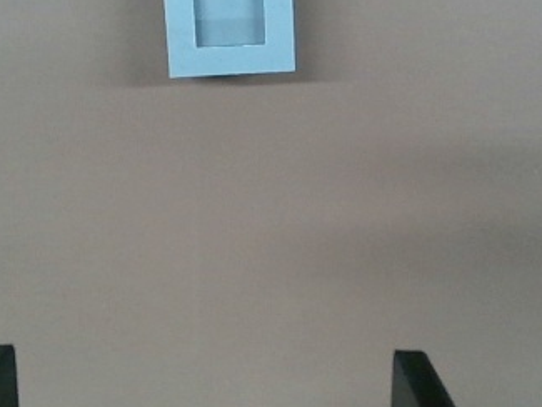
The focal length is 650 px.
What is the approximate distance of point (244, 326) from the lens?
1.955 feet

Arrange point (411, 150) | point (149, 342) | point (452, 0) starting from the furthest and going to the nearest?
point (149, 342) → point (411, 150) → point (452, 0)

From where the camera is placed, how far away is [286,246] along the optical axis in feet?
1.890

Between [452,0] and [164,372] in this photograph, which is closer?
[452,0]

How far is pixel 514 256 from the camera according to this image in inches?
23.33

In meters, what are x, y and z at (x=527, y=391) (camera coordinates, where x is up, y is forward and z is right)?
(-0.175, 0.634, 0.242)

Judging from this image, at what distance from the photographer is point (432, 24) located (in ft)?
1.726

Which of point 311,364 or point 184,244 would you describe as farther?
point 311,364

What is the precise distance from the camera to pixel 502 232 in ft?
1.920

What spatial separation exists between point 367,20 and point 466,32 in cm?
8.4

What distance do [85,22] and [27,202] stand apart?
0.163 metres

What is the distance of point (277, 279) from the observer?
23.03 inches

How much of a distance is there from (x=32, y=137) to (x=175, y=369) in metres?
0.245

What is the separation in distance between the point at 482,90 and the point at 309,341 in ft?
0.889

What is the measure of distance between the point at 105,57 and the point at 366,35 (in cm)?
21.7

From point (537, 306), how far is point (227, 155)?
1.043 ft

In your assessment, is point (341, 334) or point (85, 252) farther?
point (341, 334)

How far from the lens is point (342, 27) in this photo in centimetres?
52.2

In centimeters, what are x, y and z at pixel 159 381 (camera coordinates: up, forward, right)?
(-16.1, 60.7, -10.3)

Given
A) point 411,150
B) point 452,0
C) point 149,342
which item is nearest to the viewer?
point 452,0

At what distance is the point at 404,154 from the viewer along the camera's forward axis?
55.8 centimetres

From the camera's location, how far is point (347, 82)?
1.759ft

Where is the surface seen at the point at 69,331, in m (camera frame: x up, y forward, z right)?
(-0.113, 0.587, -0.181)
